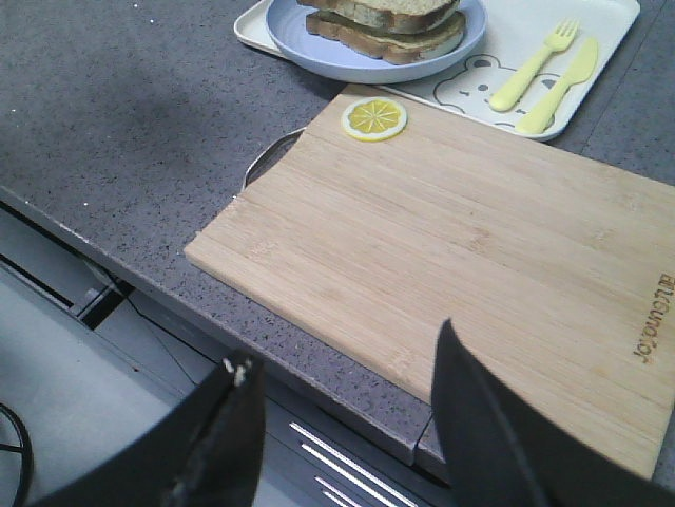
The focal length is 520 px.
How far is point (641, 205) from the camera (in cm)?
38.4
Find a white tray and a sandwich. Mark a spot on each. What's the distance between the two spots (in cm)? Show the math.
White tray: pixel (519, 23), depth ≈ 56.2 cm
Sandwich: pixel (402, 32), depth ≈ 48.8 cm
Difference in the image plane ≈ 14.0 cm
Depth difference = 56.2 − 48.8 = 7.4 cm
Straight-line distance = √(difference in the image plane² + depth difference²) = √(14.0² + 7.4²) = 15.8 cm
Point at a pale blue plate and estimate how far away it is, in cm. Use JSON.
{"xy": [285, 21], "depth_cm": 55.6}
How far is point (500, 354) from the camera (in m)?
0.324
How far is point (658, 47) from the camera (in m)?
0.523
